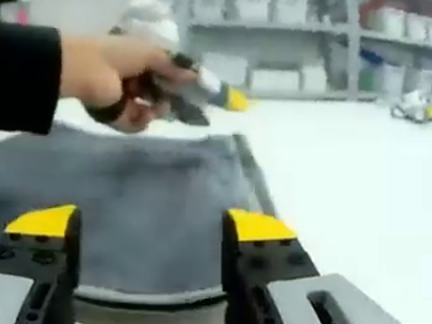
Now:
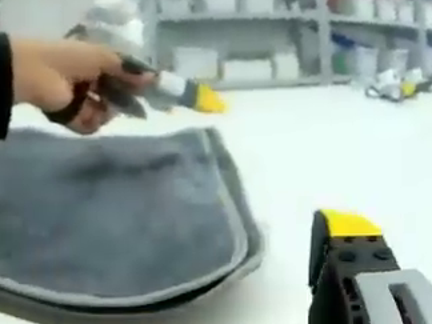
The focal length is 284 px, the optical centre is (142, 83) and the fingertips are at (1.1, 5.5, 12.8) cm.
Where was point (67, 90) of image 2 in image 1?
[117, 84]
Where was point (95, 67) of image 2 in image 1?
[141, 63]
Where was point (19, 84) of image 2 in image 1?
[67, 78]
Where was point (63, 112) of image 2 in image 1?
[110, 108]
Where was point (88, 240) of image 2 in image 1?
[118, 236]
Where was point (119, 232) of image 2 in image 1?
[143, 231]
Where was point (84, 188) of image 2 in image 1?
[114, 185]
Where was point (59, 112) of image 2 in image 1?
[106, 108]
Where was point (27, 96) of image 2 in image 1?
[74, 91]
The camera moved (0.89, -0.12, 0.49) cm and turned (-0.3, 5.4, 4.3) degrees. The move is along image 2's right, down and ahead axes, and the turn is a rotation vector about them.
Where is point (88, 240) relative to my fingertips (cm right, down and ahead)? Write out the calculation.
In image 1: (118, 236)
Lens distortion: noticeable, but triangulation still works here
With the camera's turn undone = (118, 236) rotated by (0.3, -5.4, -4.3) degrees = (103, 238)
Disparity in x = 103 - 88 = 15 px
Pixels from centre = 103 - 142 = -39 px
Depth = (focal length * move right - pixels from centre * move ahead) / disparity = (284 * 0.89 - (-39) * 0.49) / 15 = (252.76 - (-19.11)) / 15 = 271.87 / 15 = 18.1 cm
Right of the camera ~ -3.9 cm
Down from the camera ~ 11.4 cm
From the fingertips = (right, down, depth) - fingertips = (-3.9, 11.4, 18.1) - (1.1, 5.5, 12.8) = (-5.0, 5.9, 5.3) cm
Would closing now pinch that exact spot? no
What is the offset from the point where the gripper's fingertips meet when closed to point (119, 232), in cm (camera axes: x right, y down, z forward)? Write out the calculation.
In image 1: (143, 231)
Lens distortion: too large to triangulate
Estimated depth ~ 20.1 cm
Right of the camera ~ -1.8 cm
Down from the camera ~ 11.8 cm
From the fingertips = (right, down, depth) - fingertips = (-1.8, 11.8, 20.1) - (1.1, 5.5, 12.8) = (-2.9, 6.3, 7.3) cm
Would closing now pinch that exact spot? no
